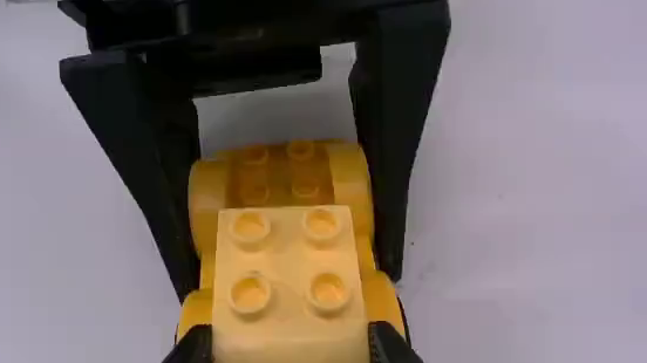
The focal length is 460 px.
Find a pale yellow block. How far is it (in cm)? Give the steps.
Position in the image: (290, 315)
Edges: (213, 326), (366, 323)
Span in pixels = √((366 − 213)² + (326 − 323)²) = 153 px
Physical span ≈ 3.1 cm
Depth = focal length × physical span / span in pixels = 460 × 3.1 / 153 = 9.3 cm
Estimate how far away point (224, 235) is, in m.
0.109
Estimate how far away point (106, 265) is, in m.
0.167
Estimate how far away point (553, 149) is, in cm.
17.9
